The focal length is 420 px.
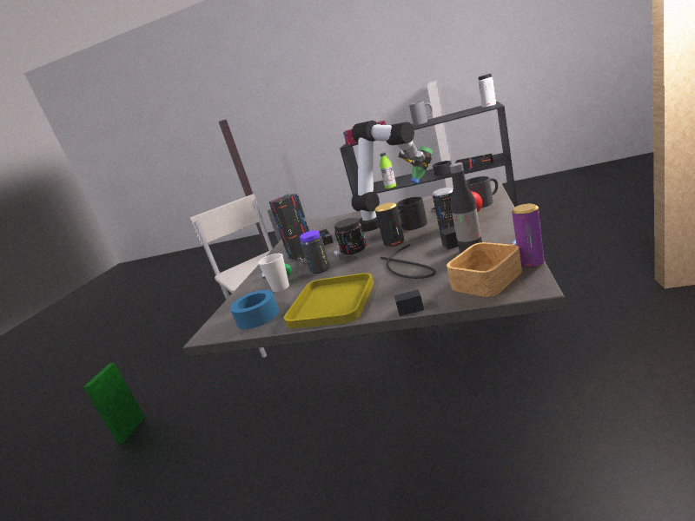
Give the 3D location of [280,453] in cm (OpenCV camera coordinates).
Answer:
(-27.8, 79.9, 174.7)

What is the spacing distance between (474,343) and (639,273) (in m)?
0.994

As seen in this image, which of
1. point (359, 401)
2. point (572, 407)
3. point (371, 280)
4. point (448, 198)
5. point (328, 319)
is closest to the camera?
point (328, 319)

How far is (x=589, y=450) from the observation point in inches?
54.65

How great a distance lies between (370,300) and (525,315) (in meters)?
1.462

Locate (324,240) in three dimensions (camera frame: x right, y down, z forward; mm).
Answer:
(-80, -71, 1468)

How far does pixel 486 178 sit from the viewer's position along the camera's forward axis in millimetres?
1411

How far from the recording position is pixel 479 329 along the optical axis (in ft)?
7.109

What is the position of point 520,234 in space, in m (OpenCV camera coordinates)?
(0.373, -0.055, 0.910)

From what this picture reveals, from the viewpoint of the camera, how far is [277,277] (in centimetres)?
118.2

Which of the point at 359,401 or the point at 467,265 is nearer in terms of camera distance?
the point at 467,265

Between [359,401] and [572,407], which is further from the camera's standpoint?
[359,401]

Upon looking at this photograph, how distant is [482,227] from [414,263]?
26.5cm

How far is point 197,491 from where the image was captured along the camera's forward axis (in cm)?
167.9

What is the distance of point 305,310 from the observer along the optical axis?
1037 mm

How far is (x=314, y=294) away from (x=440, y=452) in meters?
0.859

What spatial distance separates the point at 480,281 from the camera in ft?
2.838

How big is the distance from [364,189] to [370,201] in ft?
0.147

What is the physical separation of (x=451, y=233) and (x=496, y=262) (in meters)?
0.187

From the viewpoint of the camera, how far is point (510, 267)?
2.922 feet

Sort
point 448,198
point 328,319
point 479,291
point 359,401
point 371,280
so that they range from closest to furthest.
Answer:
point 479,291, point 328,319, point 371,280, point 448,198, point 359,401

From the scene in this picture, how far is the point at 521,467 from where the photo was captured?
1397 millimetres
